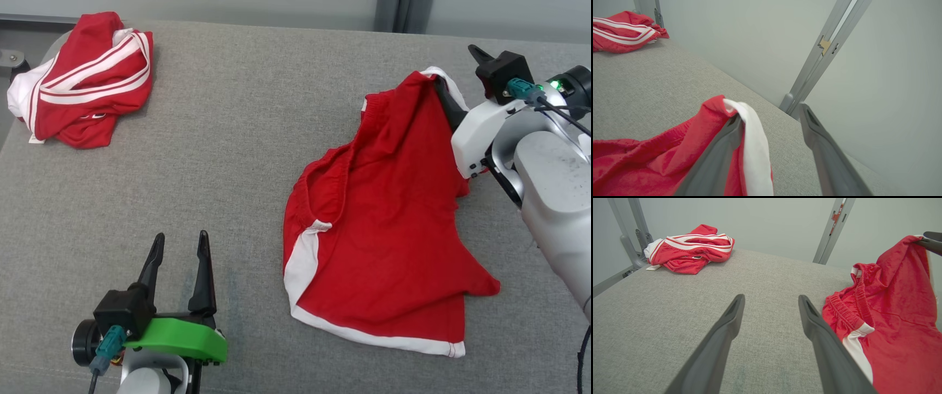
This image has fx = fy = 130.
Question: Distance from camera to pixel [772, 358]: does it exceed 100 millimetres? Write 1 for yes and 0 for no.
Answer: 1

Question: Distance from camera to the shorts @ [892, 307]: does it exceed 500 millimetres? Write 1 for yes and 0 for no.
Answer: 0

Question: Distance from camera to pixel [897, 231]: does it exceed 400 millimetres? Write 1 for yes and 0 for no.
Answer: 1

Question: Distance from camera to pixel [830, 261]: does it exceed 1000 millimetres? Write 1 for yes and 0 for no.
Answer: 0

Question: Distance from camera to pixel [769, 369]: does it exceed 300 millimetres? Write 1 for yes and 0 for no.
Answer: 0

